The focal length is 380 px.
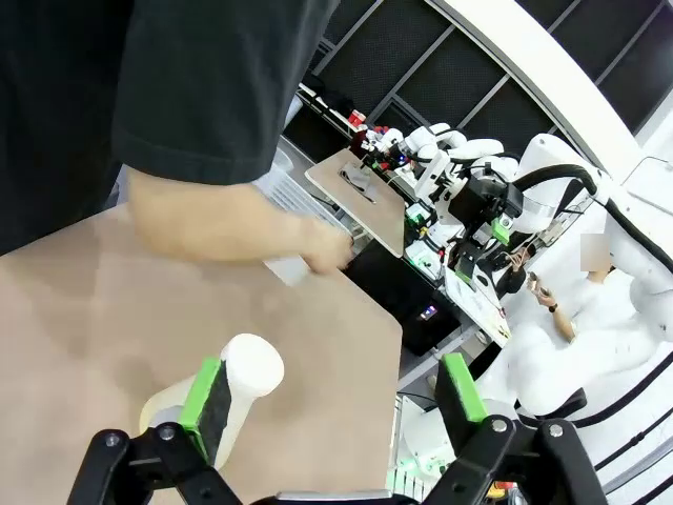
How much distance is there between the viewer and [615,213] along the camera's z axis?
0.527 m

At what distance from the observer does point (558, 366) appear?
2.009 feet

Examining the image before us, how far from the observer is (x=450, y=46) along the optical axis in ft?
12.954

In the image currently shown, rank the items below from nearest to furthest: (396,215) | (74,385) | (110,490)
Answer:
(110,490)
(74,385)
(396,215)

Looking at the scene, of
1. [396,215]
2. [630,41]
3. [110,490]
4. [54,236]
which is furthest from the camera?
[630,41]

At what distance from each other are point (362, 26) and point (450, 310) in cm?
360.6

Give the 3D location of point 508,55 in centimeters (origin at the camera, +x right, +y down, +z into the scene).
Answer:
(197.0, -232.5, 358.4)

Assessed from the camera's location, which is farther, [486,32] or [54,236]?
[486,32]

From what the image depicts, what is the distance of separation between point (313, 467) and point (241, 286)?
0.317 meters

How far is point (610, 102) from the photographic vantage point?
3.522 meters

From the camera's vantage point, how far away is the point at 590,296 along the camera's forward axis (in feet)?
6.244

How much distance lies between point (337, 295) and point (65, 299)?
22.20 inches

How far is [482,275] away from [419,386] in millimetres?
947

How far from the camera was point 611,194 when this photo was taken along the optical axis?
531mm

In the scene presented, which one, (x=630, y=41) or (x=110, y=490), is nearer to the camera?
(x=110, y=490)

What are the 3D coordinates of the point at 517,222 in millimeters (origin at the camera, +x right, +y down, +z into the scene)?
(326, -66, 624)

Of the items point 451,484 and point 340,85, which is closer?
point 451,484

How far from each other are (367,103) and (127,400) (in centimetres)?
468.6

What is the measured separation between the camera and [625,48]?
10.412ft

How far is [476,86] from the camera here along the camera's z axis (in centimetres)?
407.0

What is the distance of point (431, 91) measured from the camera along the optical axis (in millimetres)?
4229

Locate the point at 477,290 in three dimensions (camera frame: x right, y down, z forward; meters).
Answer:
(0.878, 0.192, 2.228)

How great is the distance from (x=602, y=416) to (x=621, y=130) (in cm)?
460.9
